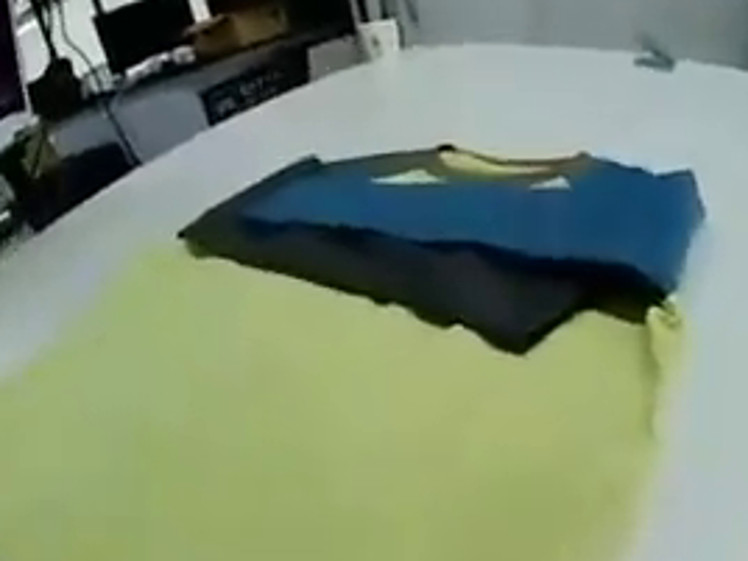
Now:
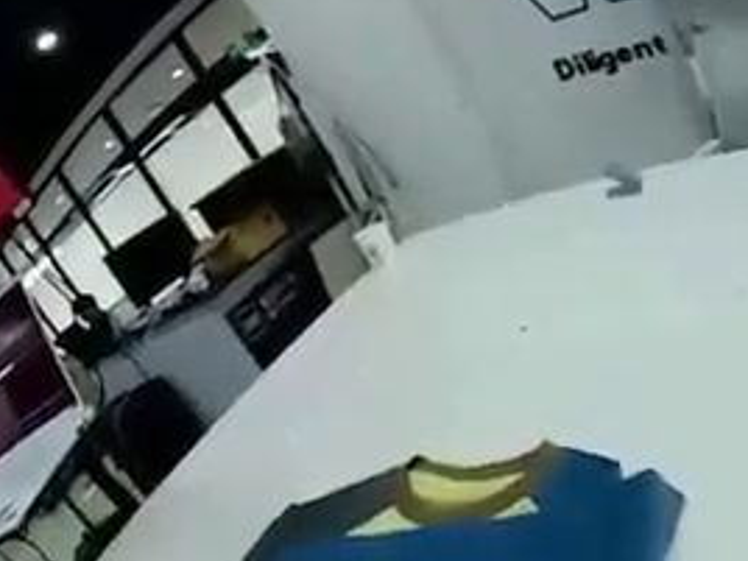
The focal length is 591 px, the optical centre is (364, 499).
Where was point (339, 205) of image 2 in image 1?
[350, 19]
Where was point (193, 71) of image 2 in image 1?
out of view
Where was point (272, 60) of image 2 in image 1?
out of view
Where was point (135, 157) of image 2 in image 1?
out of view
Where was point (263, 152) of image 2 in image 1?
out of view
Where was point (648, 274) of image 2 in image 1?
[664, 119]
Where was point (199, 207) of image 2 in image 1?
out of view
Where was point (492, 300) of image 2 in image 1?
[491, 98]
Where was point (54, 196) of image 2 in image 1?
out of view
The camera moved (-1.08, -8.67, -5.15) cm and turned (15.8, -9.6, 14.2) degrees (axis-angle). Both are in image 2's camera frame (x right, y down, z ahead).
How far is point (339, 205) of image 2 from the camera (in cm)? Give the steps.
Match in image 1: (350, 19)
Lens distortion: too large to triangulate
Depth ≈ 258.4 cm
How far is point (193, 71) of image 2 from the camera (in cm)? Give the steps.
Match in image 1: out of view, so can't triangulate
Depth ≈ 314.3 cm
